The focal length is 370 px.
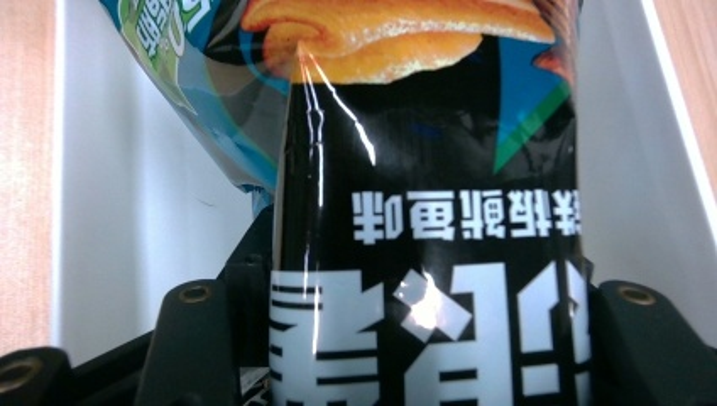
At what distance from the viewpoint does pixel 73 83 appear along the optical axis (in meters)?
0.137

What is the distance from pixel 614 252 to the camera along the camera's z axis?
0.141 metres

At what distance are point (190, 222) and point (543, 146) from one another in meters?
0.138

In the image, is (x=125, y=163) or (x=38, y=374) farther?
(x=125, y=163)

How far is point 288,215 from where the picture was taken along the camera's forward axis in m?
0.061

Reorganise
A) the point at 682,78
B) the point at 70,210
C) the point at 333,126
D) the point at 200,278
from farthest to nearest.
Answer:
1. the point at 682,78
2. the point at 200,278
3. the point at 70,210
4. the point at 333,126

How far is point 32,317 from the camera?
13.8 cm

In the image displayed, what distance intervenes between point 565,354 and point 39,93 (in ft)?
0.682

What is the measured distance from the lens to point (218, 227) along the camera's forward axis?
0.512 feet

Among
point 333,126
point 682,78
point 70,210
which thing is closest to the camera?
point 333,126

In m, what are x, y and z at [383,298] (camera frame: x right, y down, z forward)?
(0.004, 0.015, 0.060)

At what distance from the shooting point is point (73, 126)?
13.5cm

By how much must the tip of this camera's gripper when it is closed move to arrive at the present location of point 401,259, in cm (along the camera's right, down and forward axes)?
(-0.2, 0.1, -5.2)

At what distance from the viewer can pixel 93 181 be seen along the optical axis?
5.45 inches

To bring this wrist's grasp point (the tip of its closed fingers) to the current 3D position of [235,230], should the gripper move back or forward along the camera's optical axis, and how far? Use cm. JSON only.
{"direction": "forward", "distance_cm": 4.5}

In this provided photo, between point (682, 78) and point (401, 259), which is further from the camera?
point (682, 78)

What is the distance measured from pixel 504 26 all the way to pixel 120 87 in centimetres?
15.9

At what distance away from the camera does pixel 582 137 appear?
0.153 meters

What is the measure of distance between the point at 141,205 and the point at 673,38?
12.85 inches

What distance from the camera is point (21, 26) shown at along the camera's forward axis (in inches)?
6.28

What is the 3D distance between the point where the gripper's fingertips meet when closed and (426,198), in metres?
0.052

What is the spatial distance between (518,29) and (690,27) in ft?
0.908

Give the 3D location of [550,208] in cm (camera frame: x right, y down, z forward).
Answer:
(3.3, 0.1, 6.3)

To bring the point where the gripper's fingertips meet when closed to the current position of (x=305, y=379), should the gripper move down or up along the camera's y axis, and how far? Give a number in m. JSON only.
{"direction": "down", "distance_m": 0.020}

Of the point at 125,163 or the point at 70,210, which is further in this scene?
the point at 125,163

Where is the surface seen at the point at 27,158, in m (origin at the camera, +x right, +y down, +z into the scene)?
(-0.135, -0.019, 0.149)

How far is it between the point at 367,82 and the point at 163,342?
5.6 centimetres
